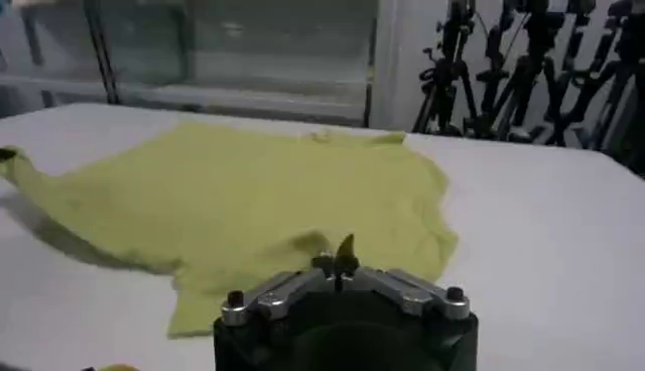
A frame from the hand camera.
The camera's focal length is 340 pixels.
1. Identify the one closer to the camera: the shirt at pixel (x=262, y=197) or the surface at (x=450, y=25).
The shirt at pixel (x=262, y=197).
2. Tell me how far into the scene the surface at (x=157, y=172) sits, measured from the camera.
478 millimetres.
3. How far off is the surface at (x=626, y=224) from whoever took this picture?
390 millimetres.
4. Would you say the surface at (x=527, y=160) sits under 850 millimetres away from the camera? True or false?
True.
5. Measure how far the surface at (x=527, y=160) and the shirt at pixel (x=262, y=197) are from each other.
446 millimetres.
6. is the camera less than 640 millimetres away from the surface at (x=284, y=175)
True or false?
True.
7. From the camera's point of view, is the surface at (x=596, y=303) or the surface at (x=175, y=29) farther away?
The surface at (x=175, y=29).
8. Could you tell me how far apart the surface at (x=450, y=25) and the surface at (x=284, y=175) really are?
898 millimetres.
